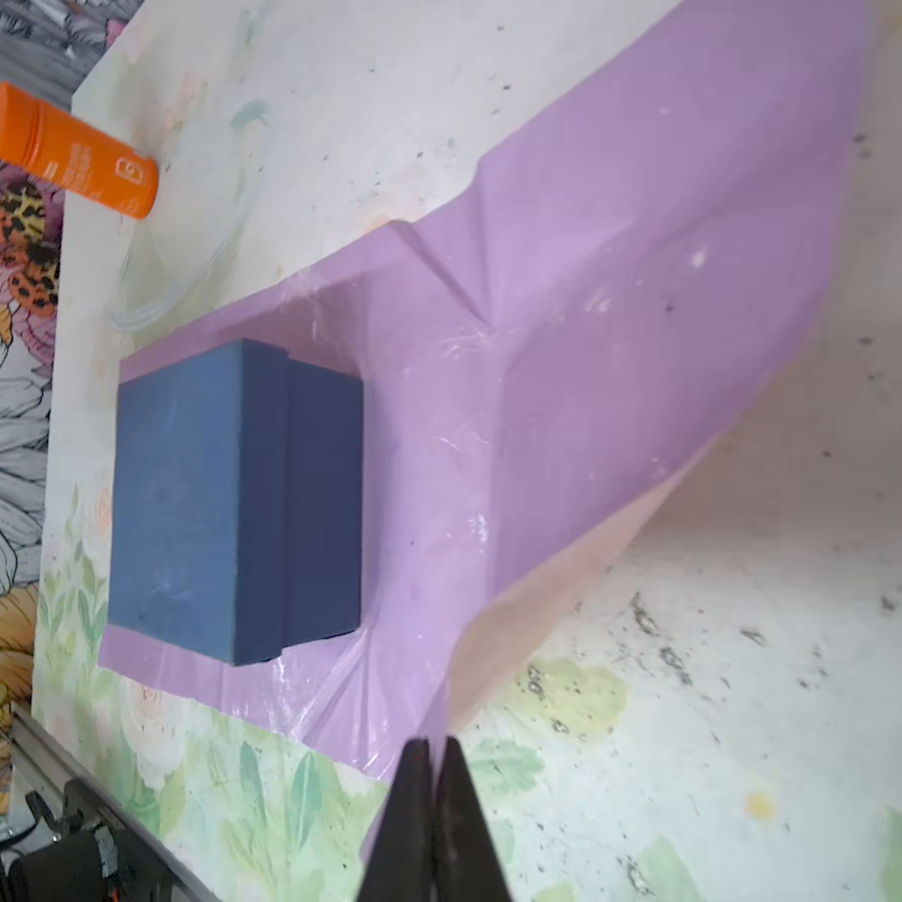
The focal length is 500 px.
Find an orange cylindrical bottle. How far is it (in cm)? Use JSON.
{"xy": [40, 139], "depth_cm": 38.7}
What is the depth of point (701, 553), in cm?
17.1
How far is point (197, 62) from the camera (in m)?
0.42
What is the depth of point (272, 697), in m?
0.31
